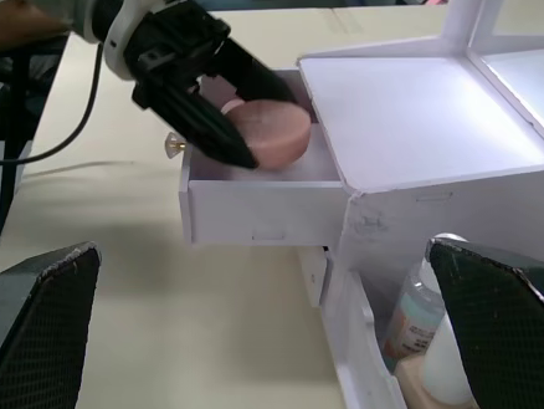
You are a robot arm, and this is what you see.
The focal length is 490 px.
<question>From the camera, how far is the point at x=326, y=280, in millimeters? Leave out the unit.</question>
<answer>317</answer>
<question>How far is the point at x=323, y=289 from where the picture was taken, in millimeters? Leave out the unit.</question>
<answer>322</answer>
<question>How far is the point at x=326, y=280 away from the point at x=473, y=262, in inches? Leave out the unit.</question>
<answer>9.1</answer>
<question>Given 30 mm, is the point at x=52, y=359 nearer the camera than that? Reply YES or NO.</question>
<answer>NO</answer>
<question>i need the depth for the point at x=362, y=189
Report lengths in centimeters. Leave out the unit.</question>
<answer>25.8</answer>
